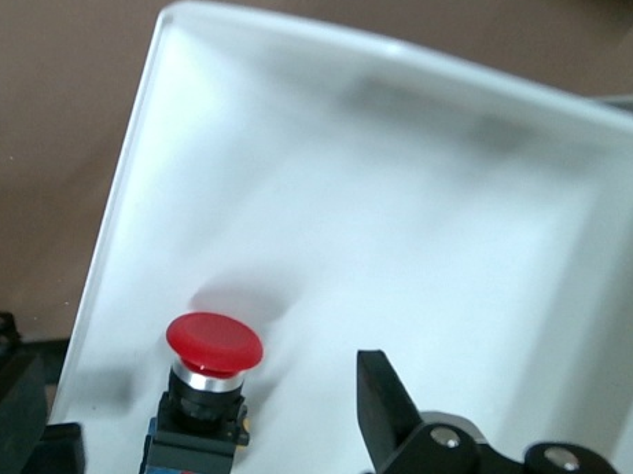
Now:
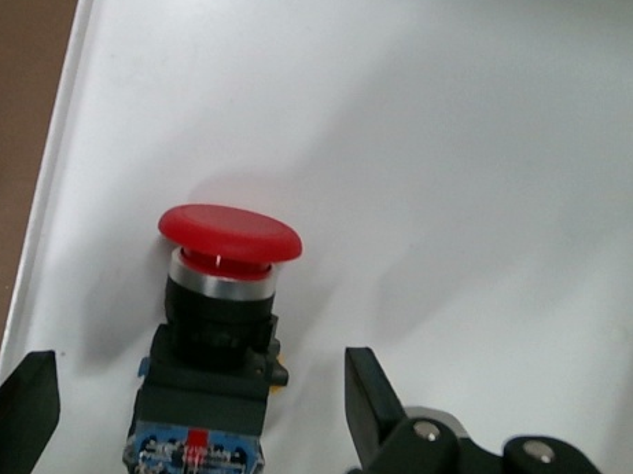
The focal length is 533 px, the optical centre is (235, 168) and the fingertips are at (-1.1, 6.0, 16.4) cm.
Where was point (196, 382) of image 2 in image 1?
[187, 442]
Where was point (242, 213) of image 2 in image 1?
[224, 323]
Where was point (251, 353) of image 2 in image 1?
[225, 422]
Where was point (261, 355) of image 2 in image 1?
[232, 422]
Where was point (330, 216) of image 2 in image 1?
[286, 322]
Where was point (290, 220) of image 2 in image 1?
[257, 326]
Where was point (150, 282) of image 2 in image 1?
[158, 362]
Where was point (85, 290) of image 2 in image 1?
[111, 366]
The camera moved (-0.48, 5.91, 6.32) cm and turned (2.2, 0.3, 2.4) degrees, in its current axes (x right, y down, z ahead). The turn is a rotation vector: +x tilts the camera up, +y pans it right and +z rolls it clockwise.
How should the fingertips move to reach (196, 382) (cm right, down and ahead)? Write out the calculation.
Same point in image 1: (187, 442)
Lens distortion: small
With the camera's turn undone = (187, 442) rotated by (-2.2, -0.3, -2.4) degrees = (195, 470)
Shift in y = 470 - 382 = 88 px
Pixels from centre = 470 - 168 = 302 px
Depth = (focal length · move down - pixels from centre · move ahead) / shift = (533 · 5.91 - 302 · 6.32) / 88 = (3150.03 - 1908.64) / 88 = 1241.39 / 88 = 14.1 cm
Right of the camera = (x - centre x) · depth / focal length = (196 - 235) · 14.1 / 533 = -1.0 cm
Down from the camera = (y - centre y) · depth / focal length = (382 - 168) · 14.1 / 533 = 5.7 cm
From the fingertips = (right, down, depth) - fingertips = (-1.0, 5.7, 14.1) - (-1.1, 6.0, 16.4) = (0.1, -0.3, -2.3) cm
If I closed now, would that point be between the fingertips? yes
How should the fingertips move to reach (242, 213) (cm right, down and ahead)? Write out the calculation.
Same point in image 1: (224, 323)
Lens distortion: small
With the camera's turn undone = (224, 323) rotated by (-2.2, -0.3, -2.4) degrees = (228, 346)
Shift in y = 346 - 213 = 133 px
Pixels from centre = 346 - 168 = 178 px
Depth = (focal length · move down - pixels from centre · move ahead) / shift = (533 · 5.91 - 178 · 6.32) / 133 = (3150.03 - 1124.96) / 133 = 2025.07 / 133 = 15.2 cm
Right of the camera = (x - centre x) · depth / focal length = (242 - 235) · 15.2 / 533 = 0.2 cm
Down from the camera = (y - centre y) · depth / focal length = (213 - 168) · 15.2 / 533 = 1.3 cm
From the fingertips = (right, down, depth) - fingertips = (0.2, 1.3, 15.2) - (-1.1, 6.0, 16.4) = (1.3, -4.7, -1.2) cm
If I closed now, would that point be between the fingertips? no
